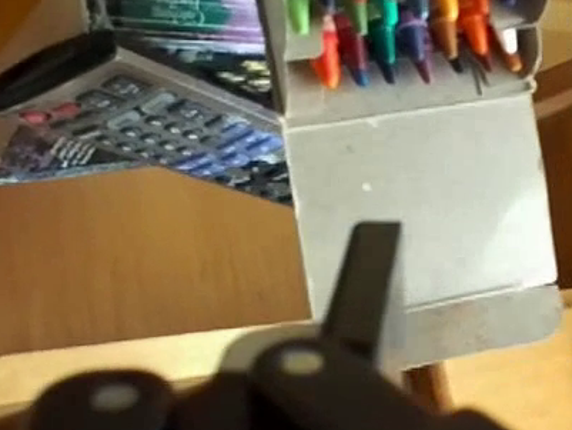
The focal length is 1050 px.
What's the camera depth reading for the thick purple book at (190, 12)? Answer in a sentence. The thick purple book at (190, 12) sits 33.3cm from the camera.
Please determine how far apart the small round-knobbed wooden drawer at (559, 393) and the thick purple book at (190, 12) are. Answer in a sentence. The distance separating the small round-knobbed wooden drawer at (559, 393) and the thick purple book at (190, 12) is roughly 25.6cm.
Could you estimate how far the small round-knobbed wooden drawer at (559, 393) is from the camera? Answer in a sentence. From the viewpoint of this photo, the small round-knobbed wooden drawer at (559, 393) is 47.6cm away.
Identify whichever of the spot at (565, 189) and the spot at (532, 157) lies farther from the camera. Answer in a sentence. As for the spot at (565, 189) and the spot at (532, 157), the farther away is the spot at (565, 189).
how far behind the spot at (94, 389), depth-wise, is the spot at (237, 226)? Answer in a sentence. The camera's distance to the spot at (237, 226) is greater than its distance to the spot at (94, 389) by 51.8cm.
